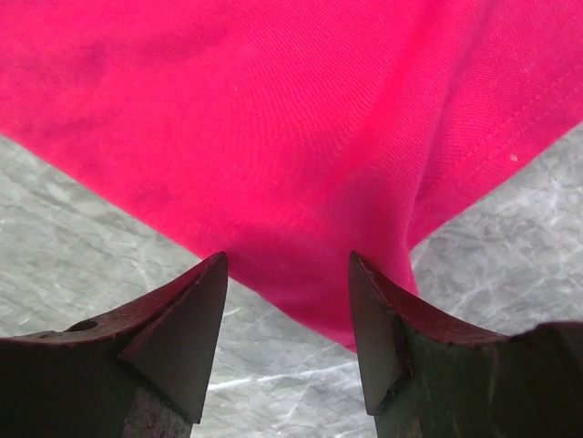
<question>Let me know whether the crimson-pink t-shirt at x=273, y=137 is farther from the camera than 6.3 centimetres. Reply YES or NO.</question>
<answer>YES</answer>
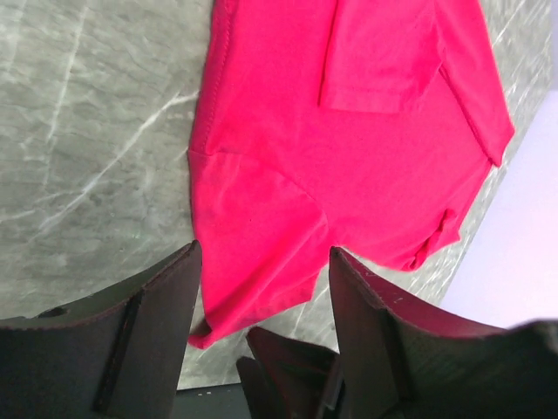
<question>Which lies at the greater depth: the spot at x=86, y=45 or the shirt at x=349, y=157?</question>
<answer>Farther: the shirt at x=349, y=157</answer>
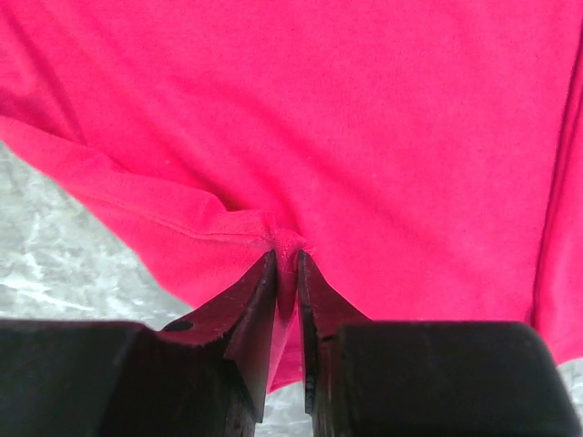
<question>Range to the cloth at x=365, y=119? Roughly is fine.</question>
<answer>I'd estimate 16 centimetres.</answer>
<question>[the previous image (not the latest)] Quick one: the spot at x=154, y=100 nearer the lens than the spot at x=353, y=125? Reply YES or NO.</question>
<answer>YES</answer>
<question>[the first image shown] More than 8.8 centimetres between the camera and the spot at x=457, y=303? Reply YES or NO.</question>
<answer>YES</answer>
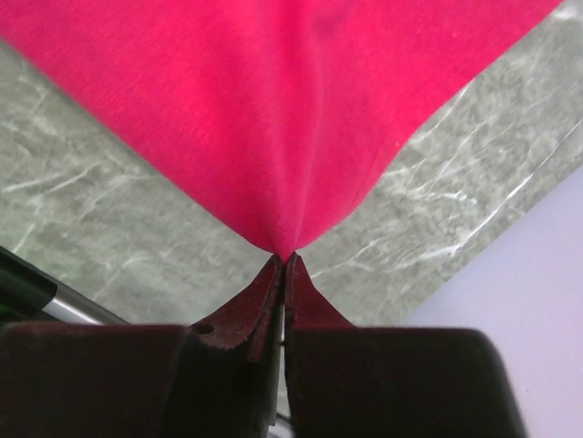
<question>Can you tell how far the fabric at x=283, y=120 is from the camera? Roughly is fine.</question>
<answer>The depth is 20 centimetres.</answer>
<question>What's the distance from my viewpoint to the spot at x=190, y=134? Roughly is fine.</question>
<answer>About 19 centimetres.</answer>
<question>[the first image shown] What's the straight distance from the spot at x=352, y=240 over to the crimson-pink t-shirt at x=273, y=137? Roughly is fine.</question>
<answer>Just about 5 centimetres.</answer>
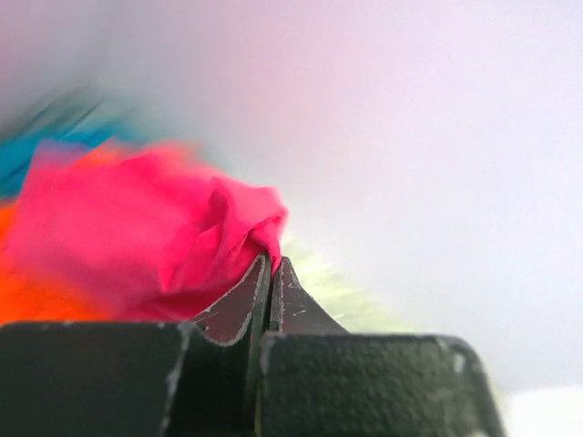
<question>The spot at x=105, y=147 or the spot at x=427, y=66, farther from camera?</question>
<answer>the spot at x=105, y=147</answer>
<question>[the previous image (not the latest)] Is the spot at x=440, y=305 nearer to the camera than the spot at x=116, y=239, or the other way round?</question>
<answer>The closer one is the spot at x=116, y=239.</answer>
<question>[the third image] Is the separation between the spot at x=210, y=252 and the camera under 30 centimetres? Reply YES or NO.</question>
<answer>YES</answer>
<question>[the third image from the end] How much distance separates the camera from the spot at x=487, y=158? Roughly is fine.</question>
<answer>I'd say 17 centimetres.</answer>
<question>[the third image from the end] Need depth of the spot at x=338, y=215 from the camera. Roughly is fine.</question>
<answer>Roughly 17 centimetres from the viewpoint.</answer>
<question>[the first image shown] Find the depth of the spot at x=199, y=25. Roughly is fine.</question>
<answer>Approximately 12 centimetres.</answer>
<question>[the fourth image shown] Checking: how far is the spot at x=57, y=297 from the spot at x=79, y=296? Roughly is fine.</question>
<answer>I get 1 centimetre.</answer>
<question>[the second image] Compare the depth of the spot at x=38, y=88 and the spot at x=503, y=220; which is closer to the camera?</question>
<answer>I'd say the spot at x=38, y=88.</answer>
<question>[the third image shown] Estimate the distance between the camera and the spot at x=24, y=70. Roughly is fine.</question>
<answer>About 13 centimetres from the camera.</answer>
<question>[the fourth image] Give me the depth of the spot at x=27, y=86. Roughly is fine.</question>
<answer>The depth is 15 centimetres.</answer>
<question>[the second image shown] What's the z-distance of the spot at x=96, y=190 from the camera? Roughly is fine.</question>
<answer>About 20 centimetres.</answer>
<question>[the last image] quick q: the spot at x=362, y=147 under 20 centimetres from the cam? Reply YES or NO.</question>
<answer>NO</answer>
